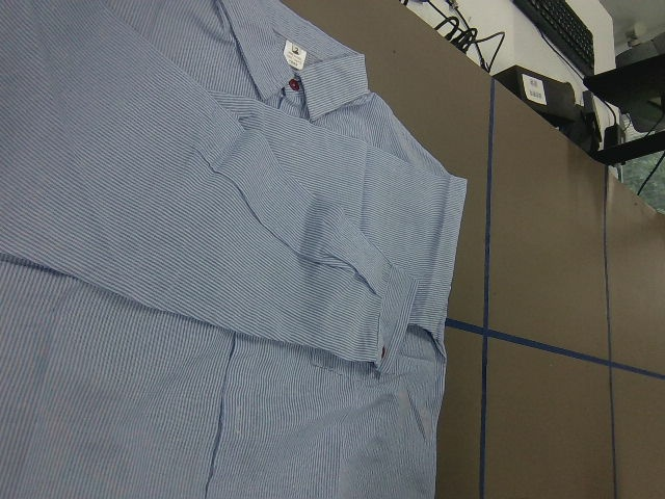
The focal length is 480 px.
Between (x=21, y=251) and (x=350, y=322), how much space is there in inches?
9.53

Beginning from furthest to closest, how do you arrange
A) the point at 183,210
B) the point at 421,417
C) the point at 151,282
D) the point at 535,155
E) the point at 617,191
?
the point at 617,191, the point at 535,155, the point at 421,417, the point at 183,210, the point at 151,282

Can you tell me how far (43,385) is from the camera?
0.275 metres

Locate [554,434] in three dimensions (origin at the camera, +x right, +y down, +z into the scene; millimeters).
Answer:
(286, 235, 624)

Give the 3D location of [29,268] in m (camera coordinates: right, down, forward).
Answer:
(-0.174, 0.009, 0.277)

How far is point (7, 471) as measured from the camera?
0.259 m

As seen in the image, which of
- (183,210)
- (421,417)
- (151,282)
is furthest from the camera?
(421,417)

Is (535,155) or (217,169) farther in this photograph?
(535,155)

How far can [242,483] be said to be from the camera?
0.343 meters

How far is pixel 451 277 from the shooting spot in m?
0.529

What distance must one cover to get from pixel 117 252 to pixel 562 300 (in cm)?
60.9

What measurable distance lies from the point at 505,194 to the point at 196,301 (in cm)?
46.4

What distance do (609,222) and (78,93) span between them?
810 millimetres

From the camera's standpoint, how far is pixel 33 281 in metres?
0.277

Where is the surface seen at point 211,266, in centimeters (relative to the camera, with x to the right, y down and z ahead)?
(-8.5, 1.0, 34.0)

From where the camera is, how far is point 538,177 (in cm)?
69.9

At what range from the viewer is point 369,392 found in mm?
422

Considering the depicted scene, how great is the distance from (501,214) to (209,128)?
1.358 feet

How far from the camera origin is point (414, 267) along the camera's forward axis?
1.625 ft

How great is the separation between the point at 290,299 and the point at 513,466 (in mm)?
371

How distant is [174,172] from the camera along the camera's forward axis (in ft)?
1.111

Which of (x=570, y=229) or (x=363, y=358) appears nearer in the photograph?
(x=363, y=358)

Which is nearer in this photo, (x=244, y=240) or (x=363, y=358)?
(x=244, y=240)
